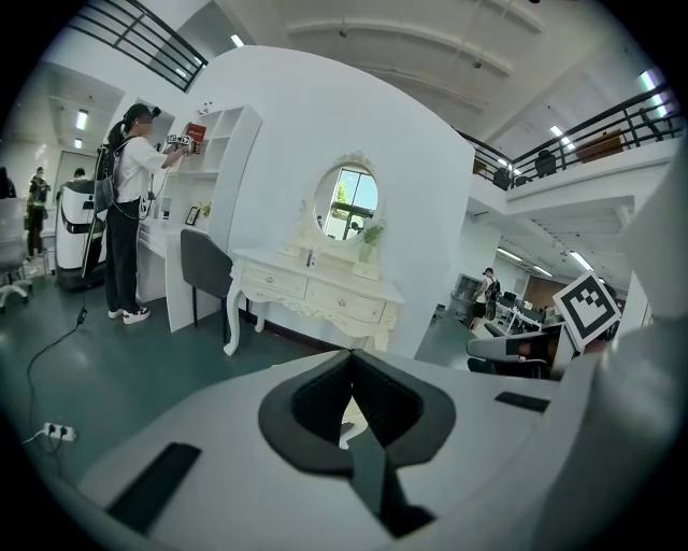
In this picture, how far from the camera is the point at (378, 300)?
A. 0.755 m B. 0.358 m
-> A. 0.755 m
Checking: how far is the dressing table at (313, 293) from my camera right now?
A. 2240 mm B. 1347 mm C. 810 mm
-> C. 810 mm
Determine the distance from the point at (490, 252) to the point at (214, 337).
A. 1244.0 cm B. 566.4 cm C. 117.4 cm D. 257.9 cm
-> B. 566.4 cm
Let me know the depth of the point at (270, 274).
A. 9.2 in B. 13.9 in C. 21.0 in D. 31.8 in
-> D. 31.8 in
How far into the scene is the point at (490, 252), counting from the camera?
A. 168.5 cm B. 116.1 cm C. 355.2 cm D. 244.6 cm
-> C. 355.2 cm
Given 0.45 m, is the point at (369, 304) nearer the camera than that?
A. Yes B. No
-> B. No
